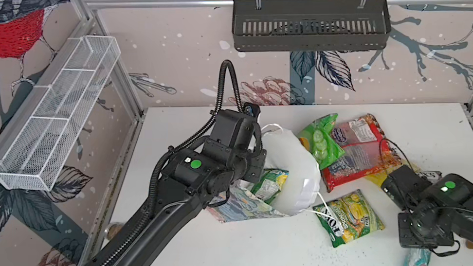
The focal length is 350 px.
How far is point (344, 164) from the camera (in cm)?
101.0
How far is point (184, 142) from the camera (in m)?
0.568
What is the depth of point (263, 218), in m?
0.822
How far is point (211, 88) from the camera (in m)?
1.213
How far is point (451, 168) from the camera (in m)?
1.074
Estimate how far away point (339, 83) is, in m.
1.210
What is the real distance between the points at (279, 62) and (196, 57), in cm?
26.3
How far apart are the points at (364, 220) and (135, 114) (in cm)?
86.6
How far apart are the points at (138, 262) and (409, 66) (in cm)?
98.3
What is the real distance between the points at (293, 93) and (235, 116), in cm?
69.5
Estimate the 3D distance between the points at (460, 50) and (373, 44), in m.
0.357
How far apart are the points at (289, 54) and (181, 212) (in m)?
0.754
